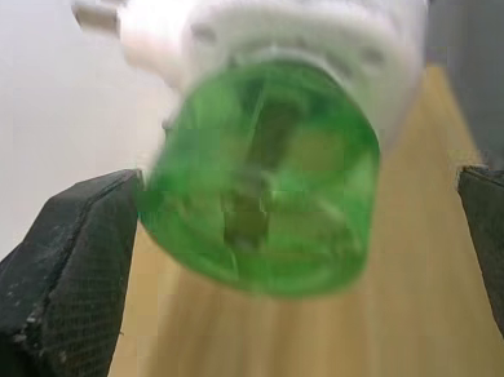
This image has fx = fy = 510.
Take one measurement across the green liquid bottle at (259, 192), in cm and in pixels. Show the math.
Physical size ≈ 4.3 cm
Opposite edges: (243, 288), (282, 63)
Size in the image = √((282 - 243)² + (288 - 63)²) = 228 px
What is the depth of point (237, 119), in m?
0.093
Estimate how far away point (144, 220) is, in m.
0.094
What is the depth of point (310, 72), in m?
0.097
